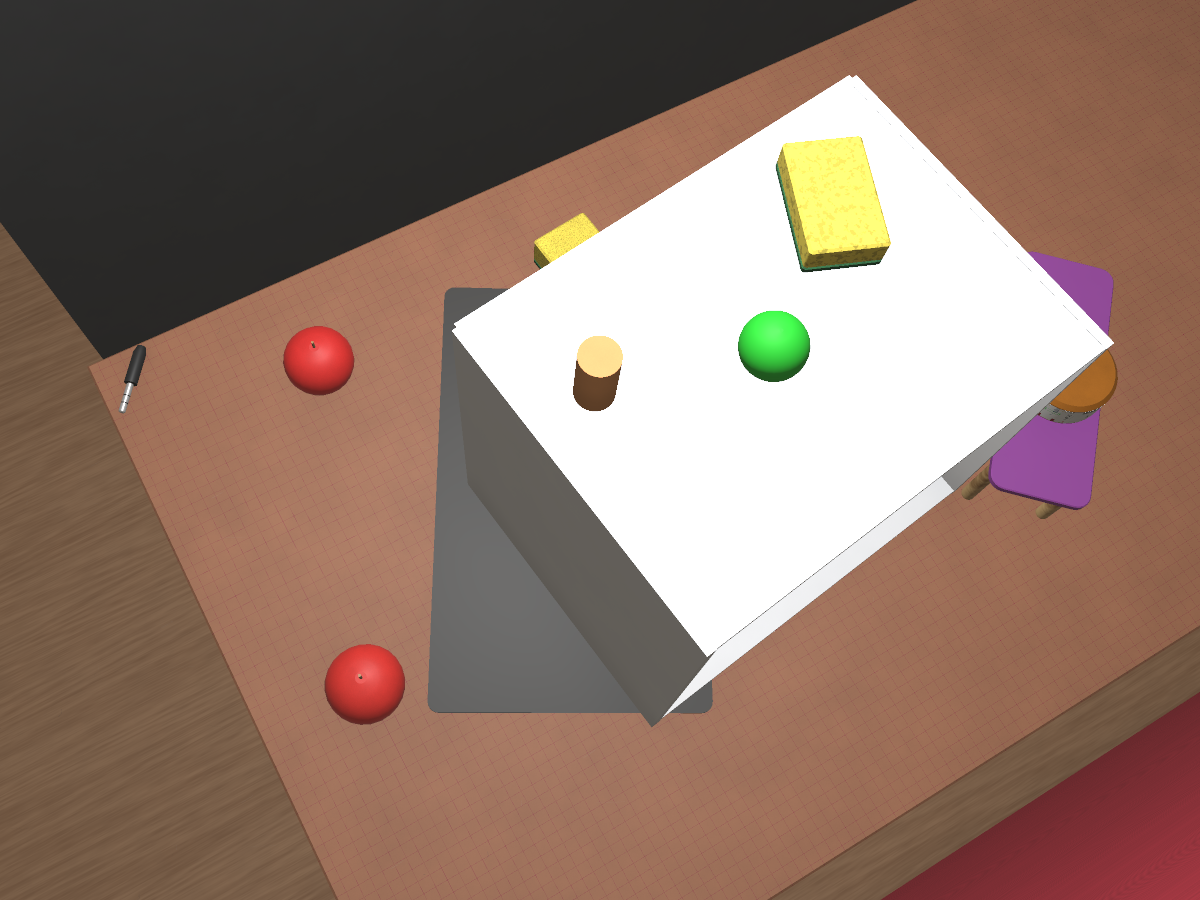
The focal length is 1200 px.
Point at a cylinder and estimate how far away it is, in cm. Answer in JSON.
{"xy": [597, 372], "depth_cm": 75.8}
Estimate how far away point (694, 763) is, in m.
1.050
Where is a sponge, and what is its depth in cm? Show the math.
Pixel: (832, 204)
Opposite edges: (817, 140), (848, 267)
Span in pixels = sqrt((848 - 817)^2 + (267 - 140)^2) = 131 px
Physical span ≈ 9.7 cm
Distance from the camera = focal length * physical span / span in pixels = 1200 * 9.7 / 131 = 88.9 cm
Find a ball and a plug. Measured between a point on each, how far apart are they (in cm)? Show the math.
Ball: at (774, 346), depth ≈ 78.5 cm
Plug: at (133, 375), depth ≈ 113.0 cm
Gap in the image plane ≈ 55.5 cm
Depth gap = 113.0 - 78.5 = 34.5 cm
Total distance = sqrt(gap in the image plane^2 + depth gap^2) = sqrt(55.5^2 + 34.5^2) = 65.3 cm
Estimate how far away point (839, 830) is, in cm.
103.8
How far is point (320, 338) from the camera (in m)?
1.105
